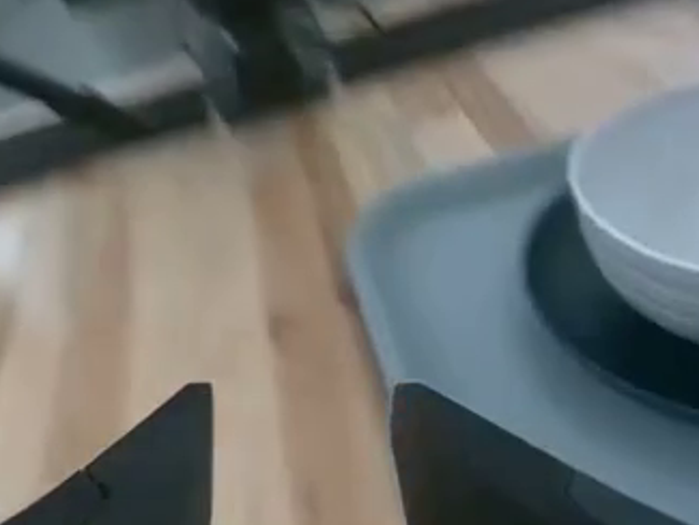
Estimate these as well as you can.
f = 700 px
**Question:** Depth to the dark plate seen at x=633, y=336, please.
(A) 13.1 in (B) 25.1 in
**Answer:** (A)

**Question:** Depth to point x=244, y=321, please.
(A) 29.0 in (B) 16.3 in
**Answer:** (B)

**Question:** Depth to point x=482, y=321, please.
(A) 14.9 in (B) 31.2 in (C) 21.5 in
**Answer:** (A)

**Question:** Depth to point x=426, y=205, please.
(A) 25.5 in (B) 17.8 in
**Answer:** (B)

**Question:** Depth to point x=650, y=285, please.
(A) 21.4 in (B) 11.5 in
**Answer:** (B)

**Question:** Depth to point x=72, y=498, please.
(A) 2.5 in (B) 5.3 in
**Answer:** (A)

